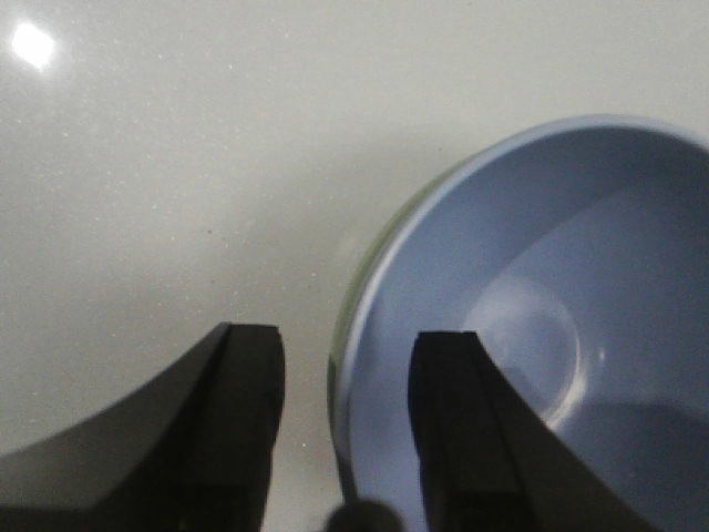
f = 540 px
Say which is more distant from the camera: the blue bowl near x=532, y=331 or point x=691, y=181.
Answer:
The blue bowl near x=532, y=331.
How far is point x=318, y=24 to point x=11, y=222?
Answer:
Approximately 12.8 centimeters.
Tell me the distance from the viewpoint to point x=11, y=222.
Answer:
Approximately 18.9 centimeters.
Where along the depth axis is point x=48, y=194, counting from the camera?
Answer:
Approximately 19.0 centimeters.
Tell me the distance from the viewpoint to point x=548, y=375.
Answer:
Approximately 18.4 centimeters.
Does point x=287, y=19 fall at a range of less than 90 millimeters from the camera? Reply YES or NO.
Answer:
NO.
